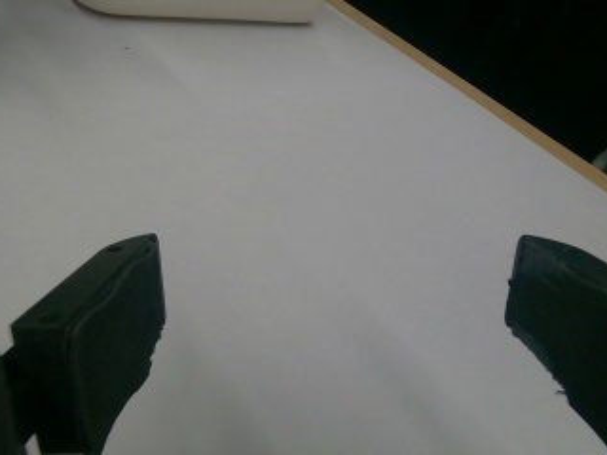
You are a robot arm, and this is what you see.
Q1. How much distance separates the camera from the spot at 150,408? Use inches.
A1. 5.3 in

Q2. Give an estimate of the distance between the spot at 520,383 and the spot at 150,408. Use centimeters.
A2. 15.8 cm

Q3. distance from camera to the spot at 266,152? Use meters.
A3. 0.252 m

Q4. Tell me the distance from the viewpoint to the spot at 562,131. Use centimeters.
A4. 147.1 cm

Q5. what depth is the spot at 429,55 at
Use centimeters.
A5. 145.1 cm

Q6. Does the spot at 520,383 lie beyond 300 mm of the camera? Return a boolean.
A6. false

